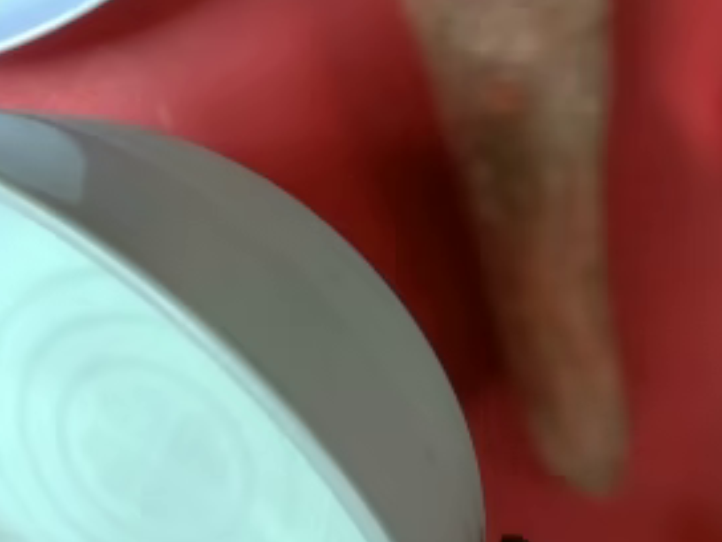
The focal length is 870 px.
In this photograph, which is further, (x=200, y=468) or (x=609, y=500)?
(x=609, y=500)

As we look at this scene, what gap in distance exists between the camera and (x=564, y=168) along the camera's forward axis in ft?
0.426

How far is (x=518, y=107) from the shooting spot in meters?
0.126

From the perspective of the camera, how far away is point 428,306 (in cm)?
16.5

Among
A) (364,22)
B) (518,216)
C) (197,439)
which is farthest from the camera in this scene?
(364,22)

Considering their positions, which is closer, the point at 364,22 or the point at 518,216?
the point at 518,216

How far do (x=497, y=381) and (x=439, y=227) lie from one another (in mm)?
33

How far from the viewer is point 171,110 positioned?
163 millimetres

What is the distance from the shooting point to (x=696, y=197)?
15.3 cm

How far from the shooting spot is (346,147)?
0.160 m

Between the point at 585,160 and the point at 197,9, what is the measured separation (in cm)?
7.4

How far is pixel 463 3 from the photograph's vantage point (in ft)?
0.400

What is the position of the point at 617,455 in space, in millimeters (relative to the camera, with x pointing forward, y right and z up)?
(153, 47, -34)

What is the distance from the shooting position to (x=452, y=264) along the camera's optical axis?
16.3cm

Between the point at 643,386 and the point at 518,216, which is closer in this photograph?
the point at 518,216

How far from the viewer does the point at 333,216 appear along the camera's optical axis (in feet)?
0.535

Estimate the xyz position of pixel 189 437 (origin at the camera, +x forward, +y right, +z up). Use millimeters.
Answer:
(114, -21, -21)

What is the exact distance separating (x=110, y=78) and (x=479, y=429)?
95 millimetres

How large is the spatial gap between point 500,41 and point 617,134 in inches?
1.59

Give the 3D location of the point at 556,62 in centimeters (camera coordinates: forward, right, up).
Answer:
(12.3, 2.9, 3.0)

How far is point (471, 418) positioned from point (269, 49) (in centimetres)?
7.9

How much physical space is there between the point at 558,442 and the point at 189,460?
6.9 centimetres

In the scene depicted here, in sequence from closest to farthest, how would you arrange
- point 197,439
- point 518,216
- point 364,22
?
point 197,439, point 518,216, point 364,22
